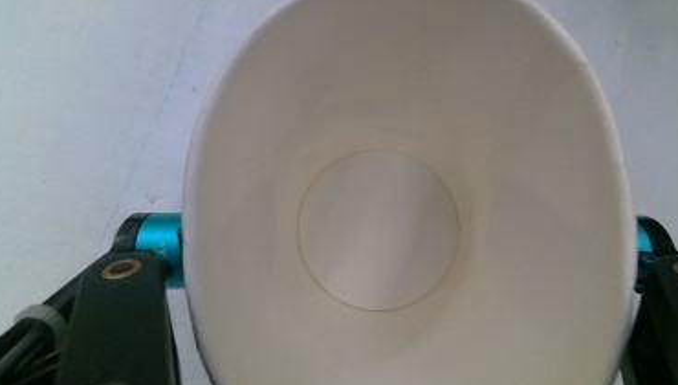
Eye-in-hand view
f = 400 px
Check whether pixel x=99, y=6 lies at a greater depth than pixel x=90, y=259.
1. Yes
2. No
1

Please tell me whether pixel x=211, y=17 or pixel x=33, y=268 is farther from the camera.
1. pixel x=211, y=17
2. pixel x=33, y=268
1

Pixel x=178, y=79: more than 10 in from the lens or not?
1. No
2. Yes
1

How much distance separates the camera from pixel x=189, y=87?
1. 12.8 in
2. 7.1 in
2

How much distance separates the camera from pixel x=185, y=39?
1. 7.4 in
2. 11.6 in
1

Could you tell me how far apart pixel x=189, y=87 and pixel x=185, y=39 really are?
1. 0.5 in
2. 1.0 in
2

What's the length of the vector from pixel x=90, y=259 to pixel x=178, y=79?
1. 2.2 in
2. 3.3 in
2

